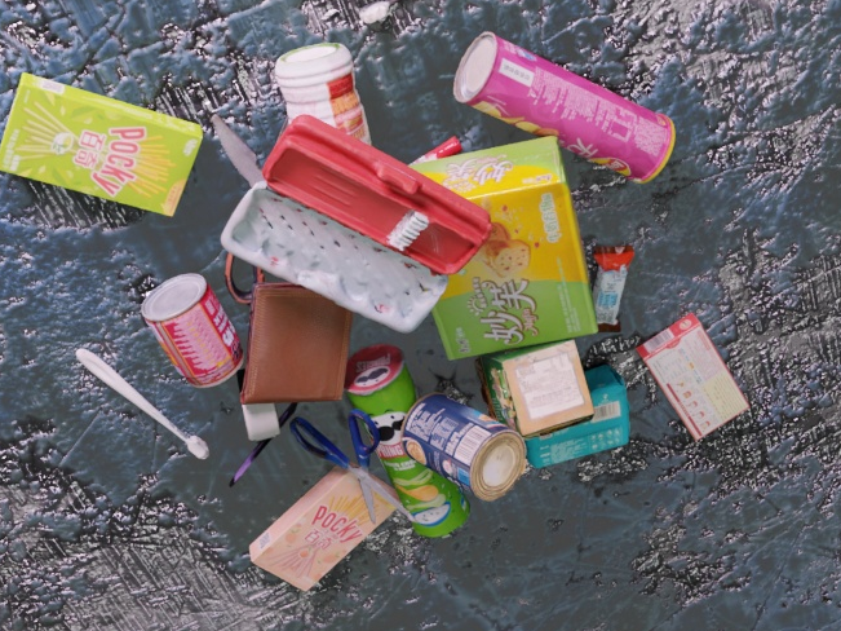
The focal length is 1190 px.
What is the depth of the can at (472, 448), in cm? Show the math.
Edge pixels: (409, 411), (518, 477)
Physical size ≈ 12.8 cm
Size in pixels = sqrt((518 - 409)^2 + (477 - 411)^2) = 127 px
Depth = focal length * physical size / size in pixels = 1190 * 12.8 / 127 = 119.9 cm
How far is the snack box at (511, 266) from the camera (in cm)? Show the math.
Edge pixels: (485, 149), (520, 347)
Physical size ≈ 19.4 cm
Size in pixels = sqrt((520 - 485)^2 + (347 - 149)^2) = 201 px
Depth = focal length * physical size / size in pixels = 1190 * 19.4 / 201 = 114.9 cm
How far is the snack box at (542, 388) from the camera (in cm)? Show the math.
Edge pixels: (487, 401), (585, 376)
Physical size ≈ 10.5 cm
Size in pixels = sqrt((585 - 487)^2 + (401 - 376)^2) = 101 px
Depth = focal length * physical size / size in pixels = 1190 * 10.5 / 101 = 123.7 cm
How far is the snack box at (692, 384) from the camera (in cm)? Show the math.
Edge pixels: (664, 329), (724, 424)
Physical size ≈ 13.0 cm
Size in pixels = sqrt((724 - 664)^2 + (424 - 329)^2) = 112 px
Depth = focal length * physical size / size in pixels = 1190 * 13.0 / 112 = 138.1 cm
